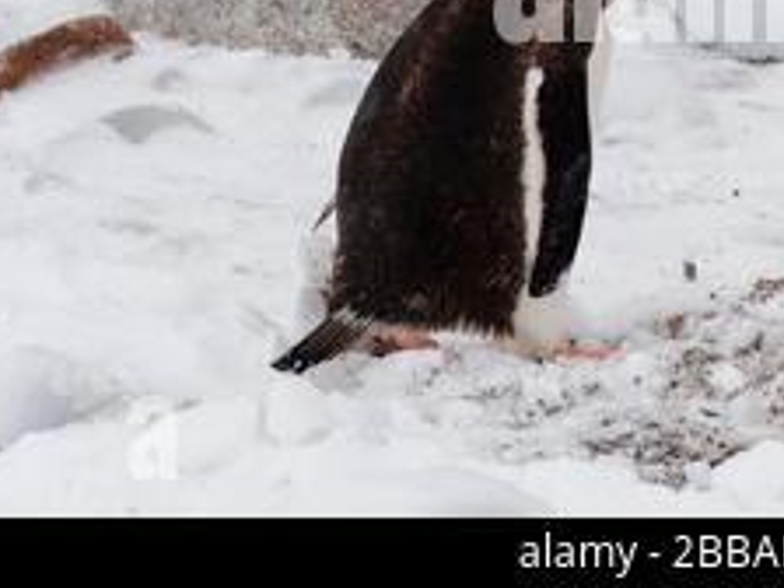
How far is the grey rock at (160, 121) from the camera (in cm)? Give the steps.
Edges: (101, 119), (212, 132)
Physical size ~ 20.9 cm
Size in pixels = sqrt((212 - 101)**2 + (132 - 119)**2) = 112 px
Focal length ~ 4290 px
Depth = focal length * physical size / size in pixels = 4290 * 20.9 / 112 = 800.5 cm
